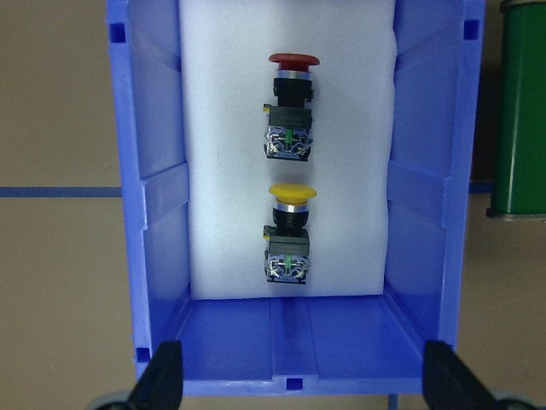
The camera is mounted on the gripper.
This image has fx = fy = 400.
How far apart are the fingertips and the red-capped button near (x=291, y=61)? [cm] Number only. 20.5
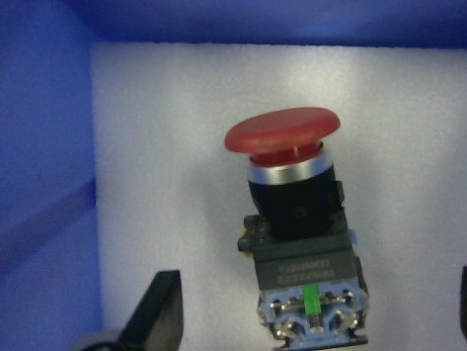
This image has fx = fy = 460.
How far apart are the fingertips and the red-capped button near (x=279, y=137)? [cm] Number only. 5.5
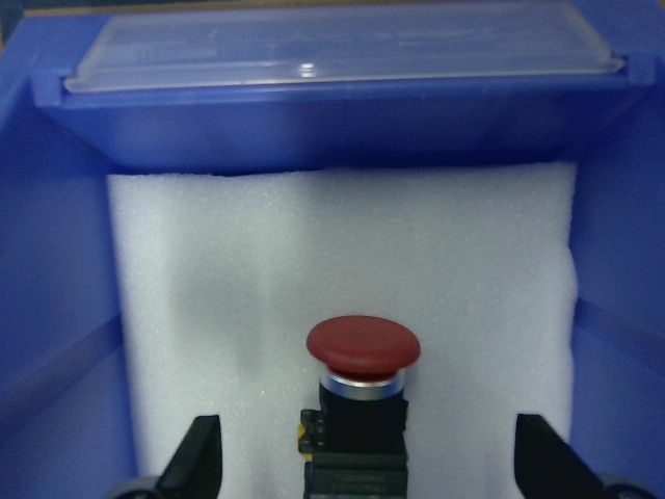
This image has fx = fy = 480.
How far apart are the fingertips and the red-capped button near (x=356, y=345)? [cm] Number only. 2.8
